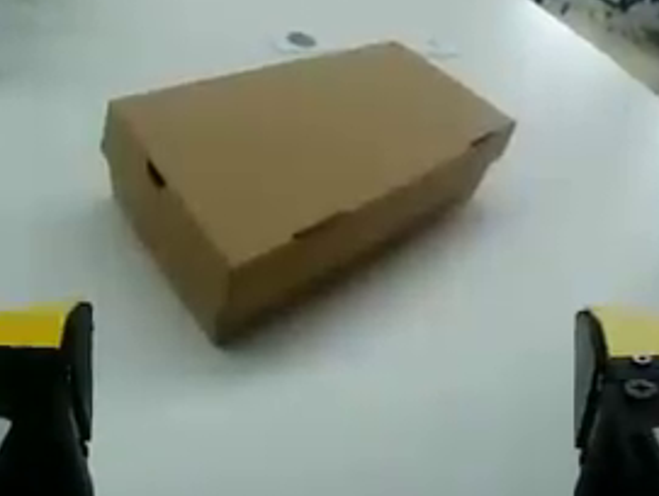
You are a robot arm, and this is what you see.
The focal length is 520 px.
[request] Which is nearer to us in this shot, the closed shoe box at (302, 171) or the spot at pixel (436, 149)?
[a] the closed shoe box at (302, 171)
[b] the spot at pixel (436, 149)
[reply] a
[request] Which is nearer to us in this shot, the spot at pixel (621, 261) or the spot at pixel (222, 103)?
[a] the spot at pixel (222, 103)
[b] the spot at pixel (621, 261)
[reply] a
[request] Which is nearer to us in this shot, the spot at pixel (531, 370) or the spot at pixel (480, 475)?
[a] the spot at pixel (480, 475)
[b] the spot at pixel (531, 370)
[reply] a
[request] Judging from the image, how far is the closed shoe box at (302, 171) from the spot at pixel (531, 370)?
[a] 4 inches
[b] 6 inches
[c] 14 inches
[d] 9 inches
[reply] d
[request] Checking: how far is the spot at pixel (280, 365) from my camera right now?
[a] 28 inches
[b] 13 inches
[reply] b
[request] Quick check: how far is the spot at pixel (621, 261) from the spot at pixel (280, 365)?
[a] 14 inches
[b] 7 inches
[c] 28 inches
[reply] a
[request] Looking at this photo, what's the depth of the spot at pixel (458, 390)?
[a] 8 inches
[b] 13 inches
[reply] b
